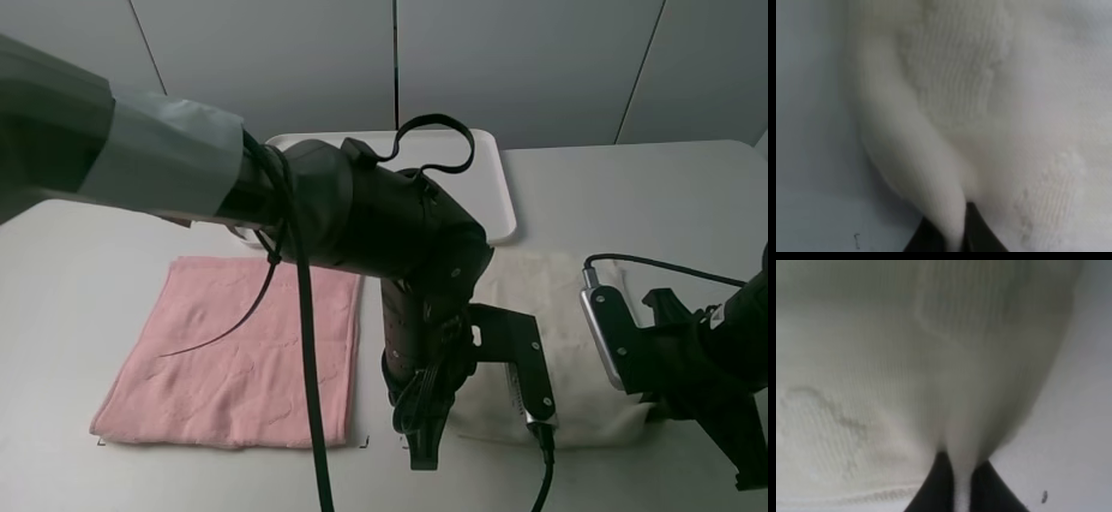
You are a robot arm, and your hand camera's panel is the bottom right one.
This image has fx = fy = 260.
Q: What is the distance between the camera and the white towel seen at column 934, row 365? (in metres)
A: 0.088
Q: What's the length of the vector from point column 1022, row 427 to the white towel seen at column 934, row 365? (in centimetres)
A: 4.0
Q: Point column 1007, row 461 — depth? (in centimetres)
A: 10.3
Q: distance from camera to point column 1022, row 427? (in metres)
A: 0.095
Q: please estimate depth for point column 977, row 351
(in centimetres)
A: 8.5
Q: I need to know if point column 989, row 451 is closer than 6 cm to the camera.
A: No.
